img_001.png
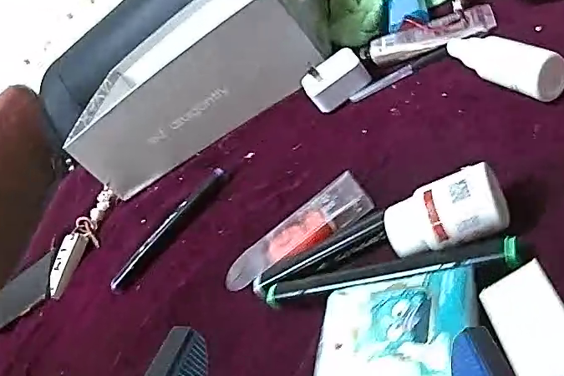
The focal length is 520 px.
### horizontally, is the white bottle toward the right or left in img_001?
right

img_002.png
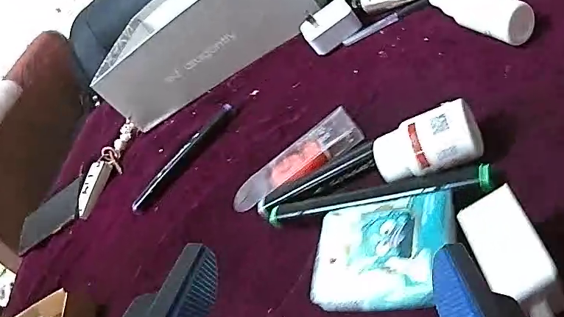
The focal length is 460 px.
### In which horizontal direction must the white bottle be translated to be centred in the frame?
left

